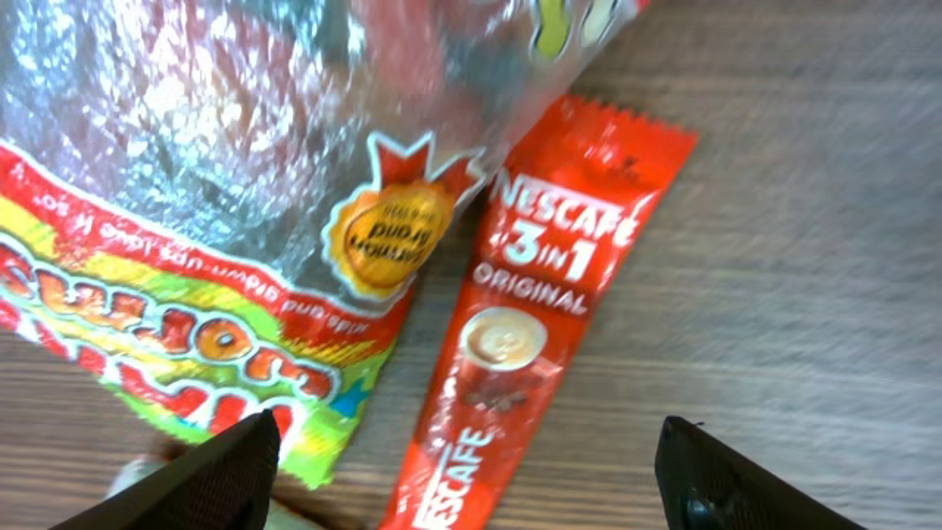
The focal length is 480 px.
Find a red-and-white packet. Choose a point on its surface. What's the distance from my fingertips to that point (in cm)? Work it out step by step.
Where the fingertips would meet: at (465, 438), depth ≈ 9.5 cm
Red-and-white packet: at (596, 161), depth ≈ 9.4 cm
Forward = object depth − fingertip depth = 9.4 − 9.5 = -0.1 cm
Right of the fingertips ≈ 2.6 cm
Down from the fingertips ≈ -5.5 cm
Total distance = √(forward² + right² + down²) = √((-0.1)² + 2.6² + (-5.5)²) = 6.1 cm
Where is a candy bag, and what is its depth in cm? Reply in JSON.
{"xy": [184, 240], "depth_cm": 7.8}
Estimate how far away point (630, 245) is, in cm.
10.3
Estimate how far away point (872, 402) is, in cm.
11.6
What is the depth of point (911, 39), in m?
0.085
